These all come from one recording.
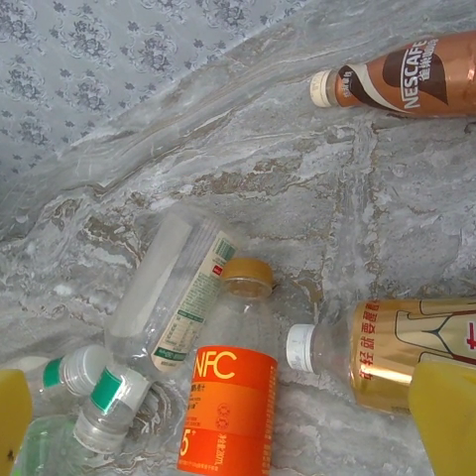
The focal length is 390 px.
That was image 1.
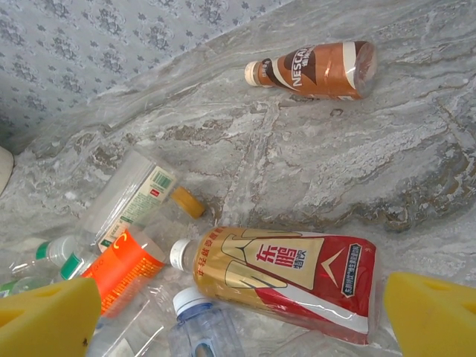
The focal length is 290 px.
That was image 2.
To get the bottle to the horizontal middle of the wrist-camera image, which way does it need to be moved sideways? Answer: left
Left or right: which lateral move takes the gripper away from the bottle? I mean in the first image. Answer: left
